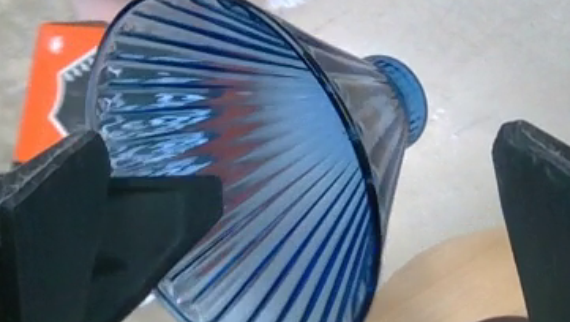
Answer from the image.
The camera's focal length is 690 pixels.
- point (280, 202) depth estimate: 191 mm.
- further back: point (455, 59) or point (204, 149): Point (455, 59).
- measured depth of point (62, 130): 403 mm.
